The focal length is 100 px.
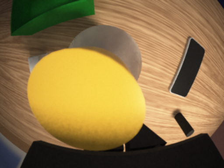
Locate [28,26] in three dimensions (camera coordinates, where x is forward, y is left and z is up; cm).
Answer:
(10.8, 15.5, 10.8)

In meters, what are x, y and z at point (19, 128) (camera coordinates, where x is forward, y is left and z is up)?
(0.336, 0.543, -0.263)

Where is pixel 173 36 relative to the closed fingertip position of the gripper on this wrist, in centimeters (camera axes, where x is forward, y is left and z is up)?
(6.6, -13.1, 13.8)

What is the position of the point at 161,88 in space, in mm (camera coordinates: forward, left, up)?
(225, -127, -13)

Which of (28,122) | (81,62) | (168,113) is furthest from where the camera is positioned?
(28,122)

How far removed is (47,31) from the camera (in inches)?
6.64

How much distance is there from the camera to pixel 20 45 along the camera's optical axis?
175 mm

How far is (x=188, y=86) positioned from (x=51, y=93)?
299mm

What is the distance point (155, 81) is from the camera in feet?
0.713

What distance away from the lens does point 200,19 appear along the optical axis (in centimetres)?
14.2

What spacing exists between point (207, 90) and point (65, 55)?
41.9cm

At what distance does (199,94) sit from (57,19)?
445 millimetres

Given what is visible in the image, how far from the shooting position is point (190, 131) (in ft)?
0.603

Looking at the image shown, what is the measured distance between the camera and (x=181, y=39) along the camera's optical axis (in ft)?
0.569

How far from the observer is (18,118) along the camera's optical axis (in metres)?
0.296

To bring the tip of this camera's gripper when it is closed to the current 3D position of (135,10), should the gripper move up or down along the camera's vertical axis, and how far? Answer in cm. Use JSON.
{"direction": "up", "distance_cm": 18.1}

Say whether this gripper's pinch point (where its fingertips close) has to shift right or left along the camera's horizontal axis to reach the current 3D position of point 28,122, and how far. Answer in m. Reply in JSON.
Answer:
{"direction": "left", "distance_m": 0.391}

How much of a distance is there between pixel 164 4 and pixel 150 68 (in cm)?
16.0

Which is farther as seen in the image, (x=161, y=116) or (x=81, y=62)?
(x=161, y=116)

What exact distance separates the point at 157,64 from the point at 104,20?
149 millimetres

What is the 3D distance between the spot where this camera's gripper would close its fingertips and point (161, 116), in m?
0.224

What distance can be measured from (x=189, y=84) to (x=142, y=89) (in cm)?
14.3

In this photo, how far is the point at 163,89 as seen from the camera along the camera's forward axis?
0.741ft

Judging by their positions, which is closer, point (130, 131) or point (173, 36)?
point (130, 131)

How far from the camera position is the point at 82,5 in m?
0.109

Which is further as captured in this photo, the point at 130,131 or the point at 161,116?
the point at 161,116

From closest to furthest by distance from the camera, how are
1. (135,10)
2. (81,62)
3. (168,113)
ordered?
(81,62), (135,10), (168,113)
